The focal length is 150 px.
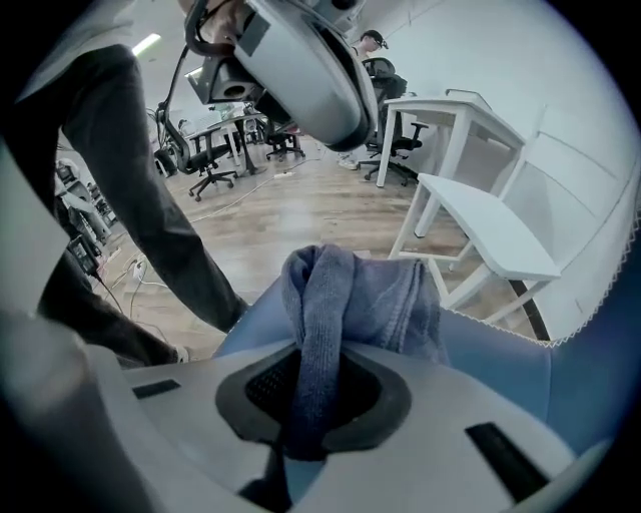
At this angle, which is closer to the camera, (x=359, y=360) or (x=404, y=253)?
(x=359, y=360)

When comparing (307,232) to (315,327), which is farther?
(307,232)

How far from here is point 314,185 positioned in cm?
132.5

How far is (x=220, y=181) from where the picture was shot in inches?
62.70

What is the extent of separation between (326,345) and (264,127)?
107.82 inches

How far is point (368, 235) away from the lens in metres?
0.856

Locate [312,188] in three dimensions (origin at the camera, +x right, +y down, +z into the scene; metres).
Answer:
(-0.067, -0.635, 1.277)

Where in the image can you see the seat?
(511,361)

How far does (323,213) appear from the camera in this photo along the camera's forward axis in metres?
1.008

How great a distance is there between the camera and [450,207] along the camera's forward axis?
0.853 ft

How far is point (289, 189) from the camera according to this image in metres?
1.283

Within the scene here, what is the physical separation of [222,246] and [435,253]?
1.250 meters

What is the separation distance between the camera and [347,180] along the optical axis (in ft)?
4.596

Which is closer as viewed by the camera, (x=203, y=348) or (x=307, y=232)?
(x=203, y=348)

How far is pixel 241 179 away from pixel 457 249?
2.163m

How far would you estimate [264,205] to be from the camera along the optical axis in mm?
1102

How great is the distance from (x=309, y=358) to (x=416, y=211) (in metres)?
0.559

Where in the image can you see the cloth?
[337, 292]

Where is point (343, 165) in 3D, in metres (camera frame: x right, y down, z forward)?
(0.283, -1.182, 1.711)
